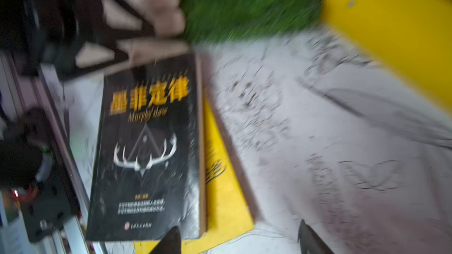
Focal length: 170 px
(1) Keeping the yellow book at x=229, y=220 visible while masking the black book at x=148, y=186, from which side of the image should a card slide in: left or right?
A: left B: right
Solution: A
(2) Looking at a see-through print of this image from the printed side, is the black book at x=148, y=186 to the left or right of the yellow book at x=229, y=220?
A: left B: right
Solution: A
